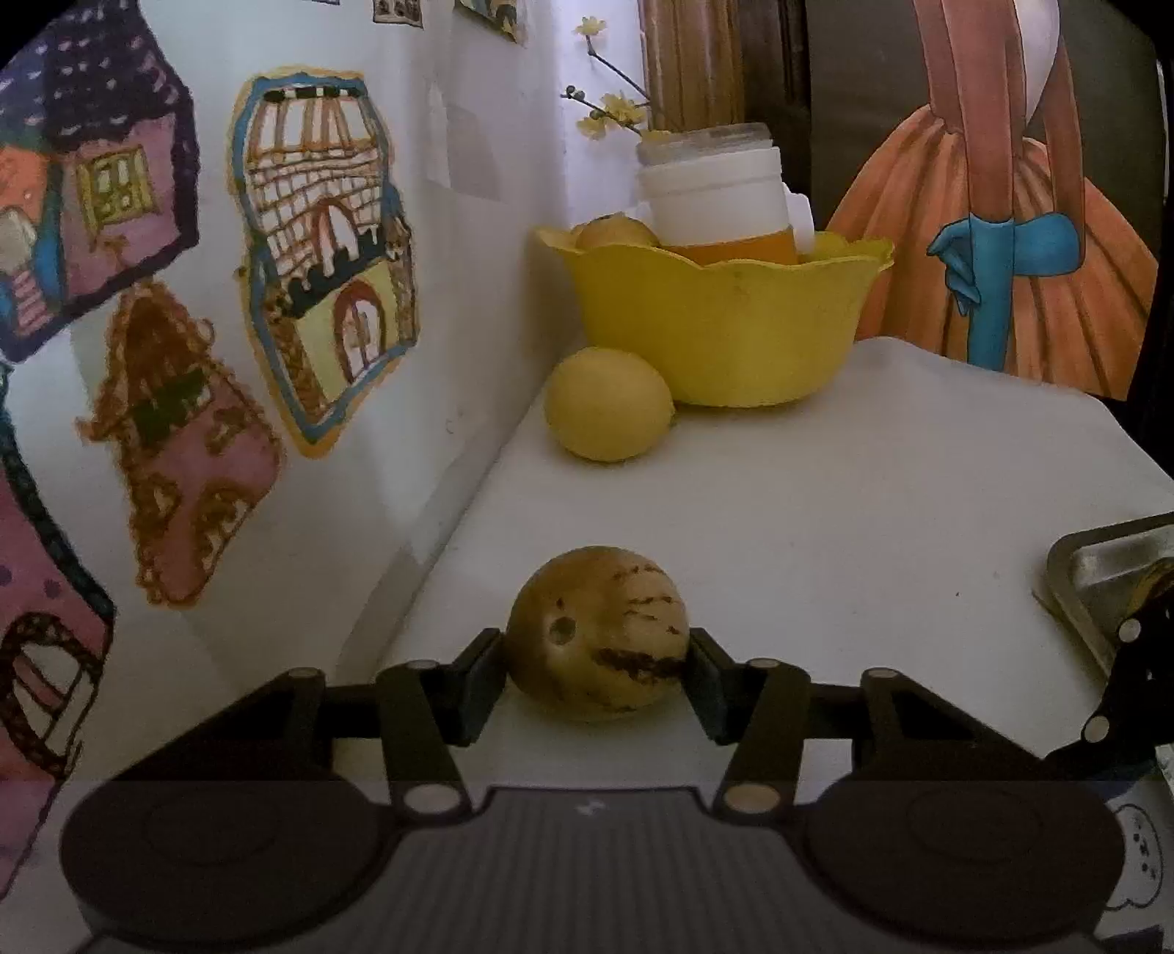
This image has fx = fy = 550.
To reach the brown streaked round fruit at x=599, y=635, which is stationary, would the white lid move closer to the camera or farther from the camera? -> closer
Image question: is the brown streaked round fruit at x=599, y=635 up or down from the lemon? -> down
In this photo, which way must the white lid travel vertically to reach the brown streaked round fruit at x=599, y=635: up or down? -> down
Is the lemon small enough across to fit between gripper fingers set to 8 cm? -> yes
To reach the yellow scalloped bowl at x=716, y=323, which is stationary, would the brown streaked round fruit at x=599, y=635 move closer to the camera or farther from the camera? -> farther
To end up at the lemon, does the brown streaked round fruit at x=599, y=635 have to move farther from the camera or closer to it? -> farther
Toward the yellow scalloped bowl at x=716, y=323, does the brown streaked round fruit at x=599, y=635 need to move up or down in the image? -> up
